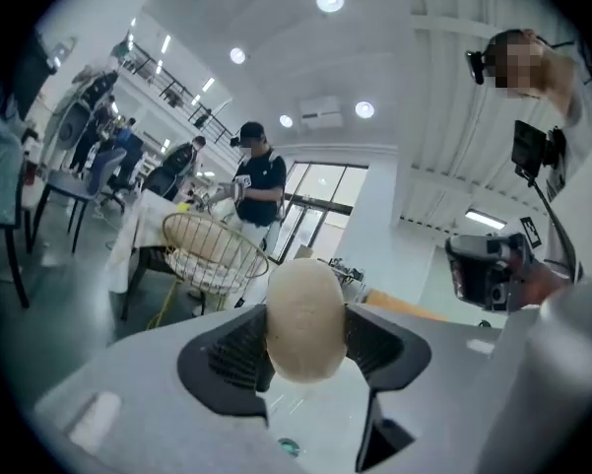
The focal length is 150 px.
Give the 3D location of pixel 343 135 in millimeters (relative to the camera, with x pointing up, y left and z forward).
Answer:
(3672, -1676, 4543)

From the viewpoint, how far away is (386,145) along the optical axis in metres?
3.792

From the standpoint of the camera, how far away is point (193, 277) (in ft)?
1.795

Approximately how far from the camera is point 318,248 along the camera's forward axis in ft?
15.189

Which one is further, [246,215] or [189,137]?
[189,137]

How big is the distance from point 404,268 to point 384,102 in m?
4.424

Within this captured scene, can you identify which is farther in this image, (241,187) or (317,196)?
(317,196)

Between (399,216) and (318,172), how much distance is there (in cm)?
370.9

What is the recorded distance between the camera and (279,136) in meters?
6.141

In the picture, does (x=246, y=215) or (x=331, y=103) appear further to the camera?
(x=331, y=103)

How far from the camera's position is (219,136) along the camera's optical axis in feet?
15.266

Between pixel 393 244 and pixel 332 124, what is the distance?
440.8 cm

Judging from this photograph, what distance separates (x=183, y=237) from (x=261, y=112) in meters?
6.925

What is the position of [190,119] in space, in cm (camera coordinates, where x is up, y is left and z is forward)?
(409.3, 379.3, 377.7)

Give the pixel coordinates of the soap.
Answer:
[305,318]

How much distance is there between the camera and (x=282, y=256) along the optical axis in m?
5.210

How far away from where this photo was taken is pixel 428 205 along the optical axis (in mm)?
2284

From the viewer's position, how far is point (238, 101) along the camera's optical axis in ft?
15.461
